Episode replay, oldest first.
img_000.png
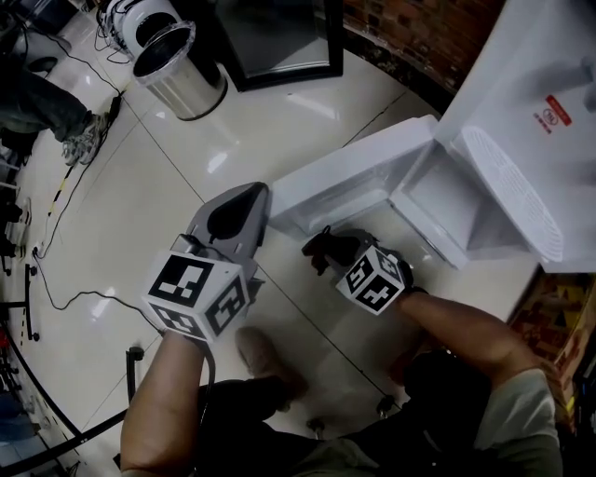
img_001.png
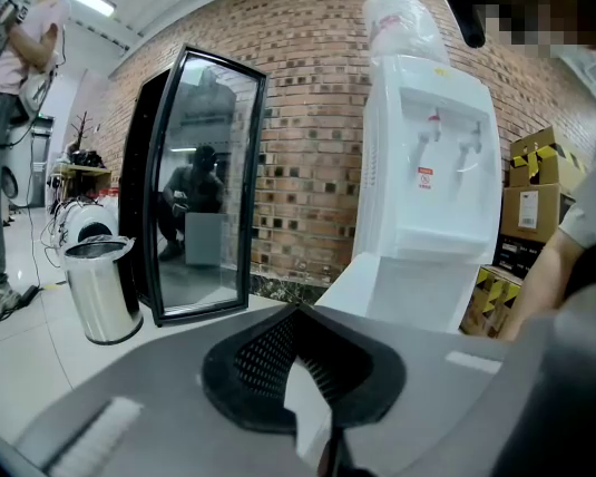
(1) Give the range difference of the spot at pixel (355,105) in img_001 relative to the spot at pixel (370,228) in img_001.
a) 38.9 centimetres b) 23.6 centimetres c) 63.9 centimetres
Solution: b)
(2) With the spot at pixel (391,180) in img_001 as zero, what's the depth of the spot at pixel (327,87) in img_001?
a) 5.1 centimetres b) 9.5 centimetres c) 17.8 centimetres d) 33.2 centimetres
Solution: d)
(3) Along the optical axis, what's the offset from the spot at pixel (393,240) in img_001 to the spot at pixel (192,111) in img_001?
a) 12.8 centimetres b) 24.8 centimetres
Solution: a)
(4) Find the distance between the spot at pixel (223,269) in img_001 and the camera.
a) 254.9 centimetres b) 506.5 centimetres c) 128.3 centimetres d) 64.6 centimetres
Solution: d)
